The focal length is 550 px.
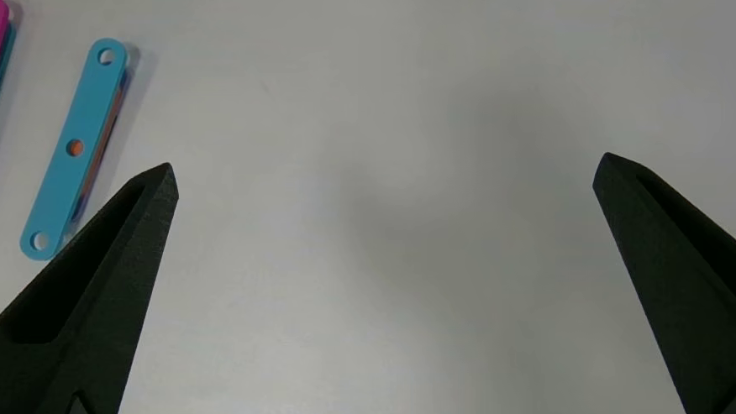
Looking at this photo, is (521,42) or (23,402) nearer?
(23,402)

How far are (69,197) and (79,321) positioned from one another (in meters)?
0.220

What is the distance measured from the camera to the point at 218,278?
27.0cm

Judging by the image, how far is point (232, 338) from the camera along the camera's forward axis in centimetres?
26.6

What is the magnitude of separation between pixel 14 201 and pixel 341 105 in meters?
0.180

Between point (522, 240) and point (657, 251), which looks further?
point (522, 240)

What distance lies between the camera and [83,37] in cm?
29.0

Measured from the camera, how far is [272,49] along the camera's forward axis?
28.6cm

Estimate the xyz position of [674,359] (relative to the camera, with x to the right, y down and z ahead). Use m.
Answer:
(0.053, 0.027, 0.097)

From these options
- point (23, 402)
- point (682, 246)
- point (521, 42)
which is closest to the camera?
point (23, 402)

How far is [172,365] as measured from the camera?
0.870ft

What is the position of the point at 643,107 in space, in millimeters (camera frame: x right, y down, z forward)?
(136, -49, 276)

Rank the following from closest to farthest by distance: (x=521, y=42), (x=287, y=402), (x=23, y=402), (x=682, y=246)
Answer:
(x=23, y=402), (x=682, y=246), (x=287, y=402), (x=521, y=42)

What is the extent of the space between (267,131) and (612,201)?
0.196 metres

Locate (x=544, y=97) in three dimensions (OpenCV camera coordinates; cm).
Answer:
(8.9, -5.5, 27.8)

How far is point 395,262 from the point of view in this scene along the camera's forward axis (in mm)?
269

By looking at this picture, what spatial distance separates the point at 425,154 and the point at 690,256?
0.189m

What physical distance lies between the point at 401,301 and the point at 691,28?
0.663ft

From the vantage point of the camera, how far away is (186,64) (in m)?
0.286

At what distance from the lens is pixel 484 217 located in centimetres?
27.0

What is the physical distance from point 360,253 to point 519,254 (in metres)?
0.077

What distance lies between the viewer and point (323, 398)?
26.1 cm

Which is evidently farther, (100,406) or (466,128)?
(466,128)
